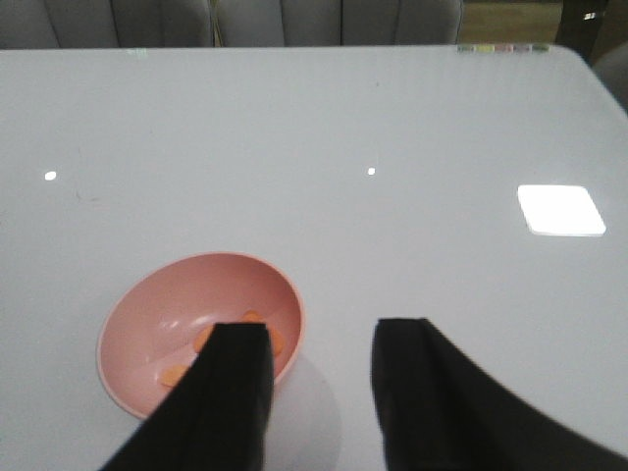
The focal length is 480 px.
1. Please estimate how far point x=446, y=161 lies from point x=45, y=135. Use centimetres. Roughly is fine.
50 centimetres
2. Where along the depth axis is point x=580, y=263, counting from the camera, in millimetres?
427 millimetres
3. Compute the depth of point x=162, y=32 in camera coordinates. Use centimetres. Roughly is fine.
105 centimetres
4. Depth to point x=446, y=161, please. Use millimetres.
544 millimetres
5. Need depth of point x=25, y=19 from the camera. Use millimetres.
1007 millimetres
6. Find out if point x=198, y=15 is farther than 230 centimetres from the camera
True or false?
False
